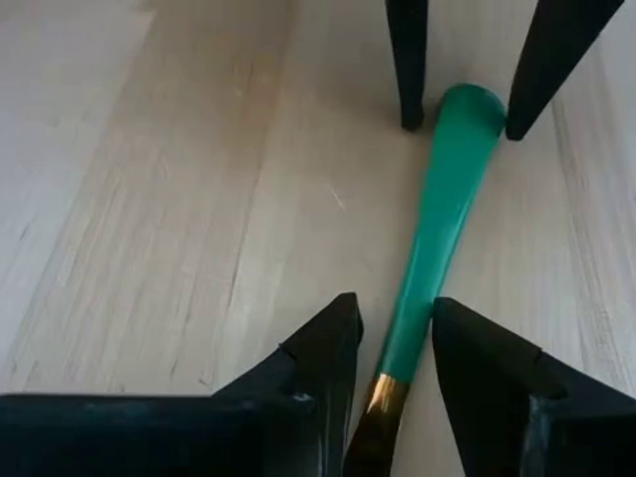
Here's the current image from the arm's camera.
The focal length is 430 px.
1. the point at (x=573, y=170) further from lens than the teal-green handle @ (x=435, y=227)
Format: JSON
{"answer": true}
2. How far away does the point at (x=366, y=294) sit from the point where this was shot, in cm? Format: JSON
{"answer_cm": 10.8}
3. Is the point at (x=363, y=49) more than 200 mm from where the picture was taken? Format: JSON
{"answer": false}
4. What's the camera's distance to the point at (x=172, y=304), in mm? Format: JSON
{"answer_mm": 104}
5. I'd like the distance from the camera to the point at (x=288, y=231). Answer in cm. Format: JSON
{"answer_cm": 11.5}
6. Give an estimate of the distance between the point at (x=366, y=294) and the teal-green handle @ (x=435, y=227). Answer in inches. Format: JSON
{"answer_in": 1.0}
